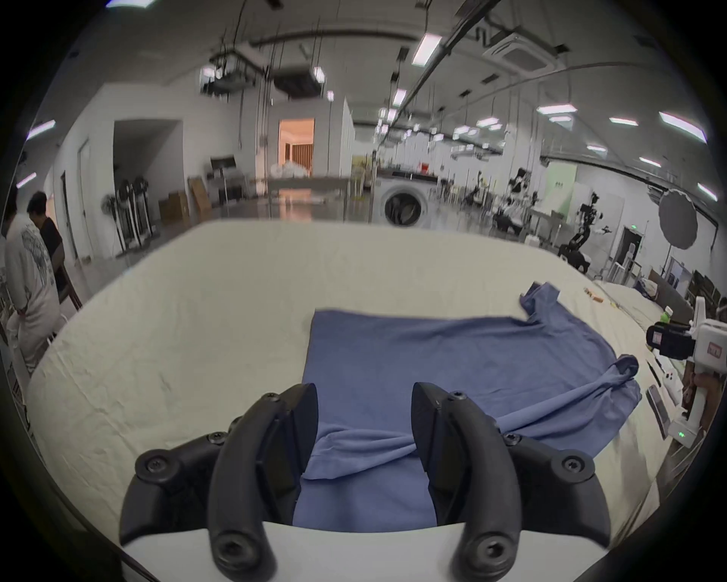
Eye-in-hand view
please estimate depth for pixel 339,181 170cm from the camera.
please estimate depth for pixel 309,337 33cm from the camera.
please estimate depth for pixel 244,193 507cm from the camera.
please estimate depth for pixel 228,205 442cm from the camera.
